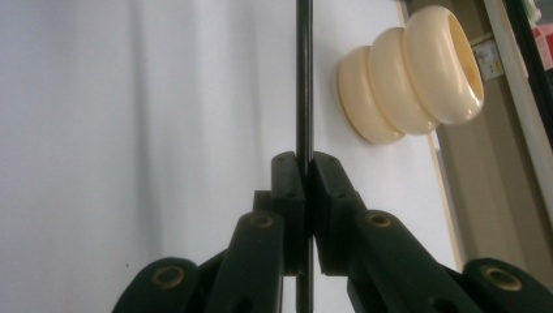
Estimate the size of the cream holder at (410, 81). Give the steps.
True size ≈ 13.0 cm
Edge pixels: (345, 109), (471, 53)
Size in the image = √((471 − 345)² + (109 − 53)²) = 138 px
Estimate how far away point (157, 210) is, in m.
0.134
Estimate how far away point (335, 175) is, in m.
0.084
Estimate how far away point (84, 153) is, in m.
0.118
